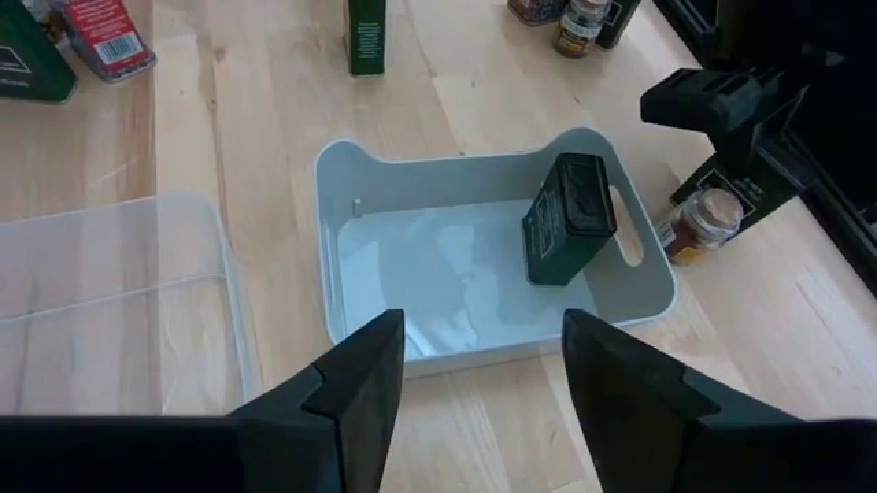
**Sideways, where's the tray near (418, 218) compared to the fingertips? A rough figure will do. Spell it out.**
three centimetres to the left

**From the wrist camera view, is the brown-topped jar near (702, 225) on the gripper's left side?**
no

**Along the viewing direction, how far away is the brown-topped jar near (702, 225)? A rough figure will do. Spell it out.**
thirty-one centimetres

